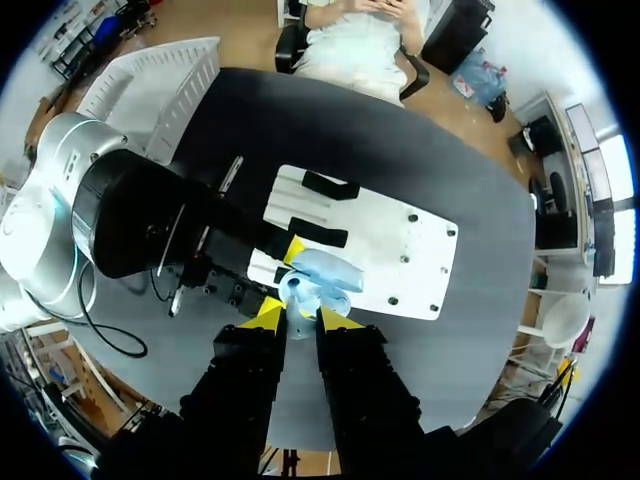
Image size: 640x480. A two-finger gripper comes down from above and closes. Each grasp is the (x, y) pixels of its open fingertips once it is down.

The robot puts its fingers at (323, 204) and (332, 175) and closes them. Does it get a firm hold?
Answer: Yes

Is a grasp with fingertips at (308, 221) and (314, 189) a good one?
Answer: No

